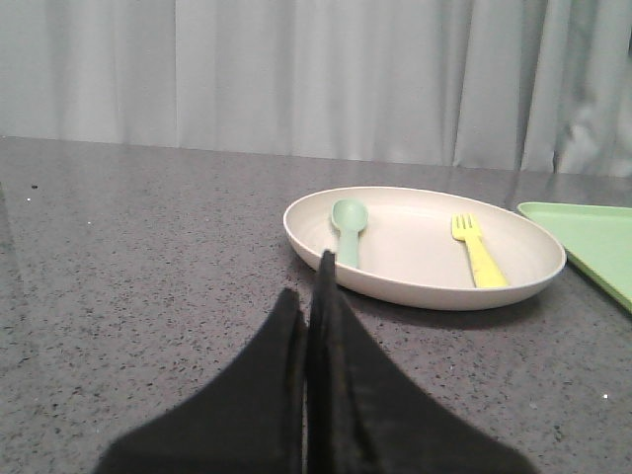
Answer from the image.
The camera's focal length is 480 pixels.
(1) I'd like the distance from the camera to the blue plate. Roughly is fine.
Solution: No blue plate visible.
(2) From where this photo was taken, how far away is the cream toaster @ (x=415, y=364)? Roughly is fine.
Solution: No cream toaster in view.
(3) Could you estimate how far the small pale yellow plastic fork is from the camera? Roughly is fine.
Solution: ~0.40 metres.
(4) At which pixel can you see a large round cream plastic plate, and how far away, in metres?
Solution: (x=425, y=286), 0.30 metres
